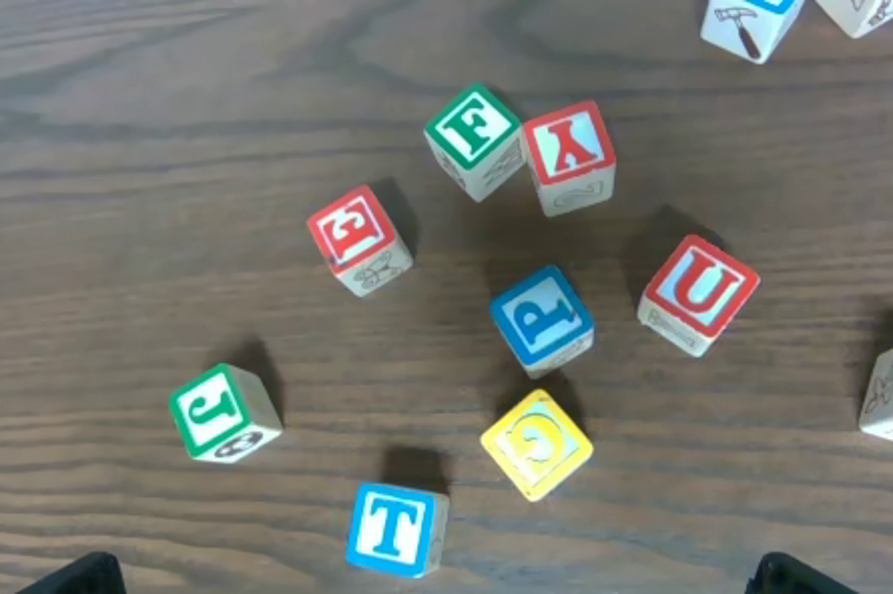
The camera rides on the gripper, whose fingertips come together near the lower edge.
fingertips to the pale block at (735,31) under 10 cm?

no

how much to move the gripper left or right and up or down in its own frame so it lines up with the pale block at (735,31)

right 12.5 cm, up 7.8 cm

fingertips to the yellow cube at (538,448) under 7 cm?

no

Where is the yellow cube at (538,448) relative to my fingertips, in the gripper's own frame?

right 3.9 cm, down 5.8 cm, forward 12.5 cm

